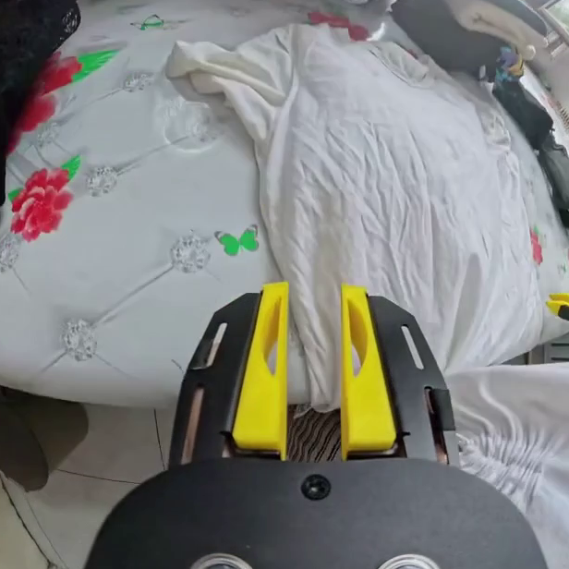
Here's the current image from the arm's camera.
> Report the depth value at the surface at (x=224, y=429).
Approximately 6.4 cm
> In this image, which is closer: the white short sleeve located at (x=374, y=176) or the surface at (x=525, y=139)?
The white short sleeve located at (x=374, y=176)
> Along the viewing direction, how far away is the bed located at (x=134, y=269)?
Approximately 18.9 cm
